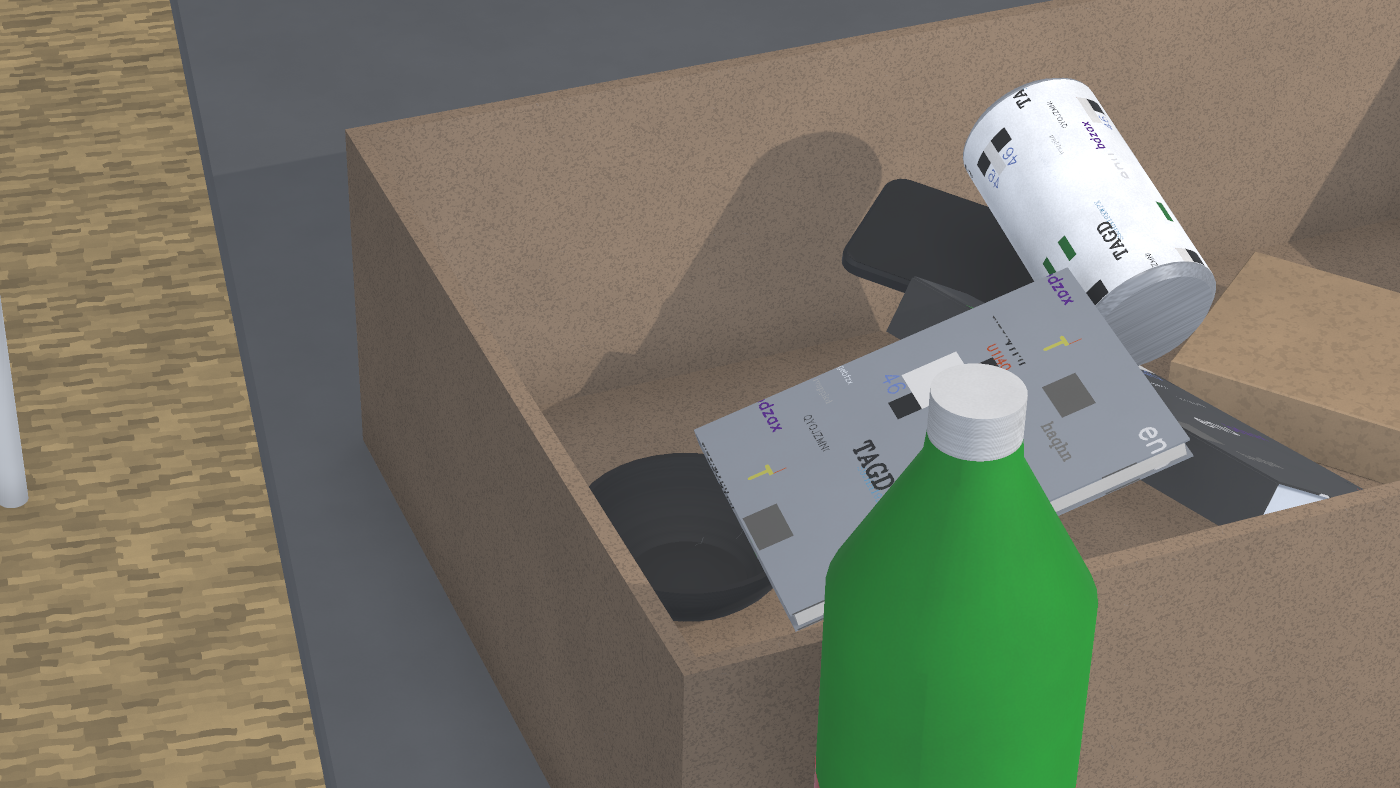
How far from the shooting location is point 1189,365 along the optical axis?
141.6 cm

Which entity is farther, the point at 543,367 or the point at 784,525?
the point at 543,367

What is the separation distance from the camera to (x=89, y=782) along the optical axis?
248.4 cm

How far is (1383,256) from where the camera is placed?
156.1 cm

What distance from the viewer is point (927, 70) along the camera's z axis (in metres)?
1.416

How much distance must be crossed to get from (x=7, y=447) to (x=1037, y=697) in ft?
6.457

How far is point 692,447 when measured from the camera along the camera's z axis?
140.9 cm

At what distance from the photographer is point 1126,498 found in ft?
4.536

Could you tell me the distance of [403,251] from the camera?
1263 millimetres

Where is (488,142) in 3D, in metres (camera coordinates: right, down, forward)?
(-0.096, -0.114, 1.341)

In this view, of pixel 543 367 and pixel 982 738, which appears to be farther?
pixel 543 367

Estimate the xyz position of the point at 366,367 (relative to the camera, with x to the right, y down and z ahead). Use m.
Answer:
(-0.155, -0.012, 1.376)

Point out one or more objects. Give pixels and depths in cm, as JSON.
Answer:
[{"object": "book", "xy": [877, 420], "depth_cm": 121.9}]

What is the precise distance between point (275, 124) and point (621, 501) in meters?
0.430

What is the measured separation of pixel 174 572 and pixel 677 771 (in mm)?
1737

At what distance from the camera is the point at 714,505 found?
4.414 ft

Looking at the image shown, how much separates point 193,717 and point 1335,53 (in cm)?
136.7

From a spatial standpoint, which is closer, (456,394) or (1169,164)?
(456,394)
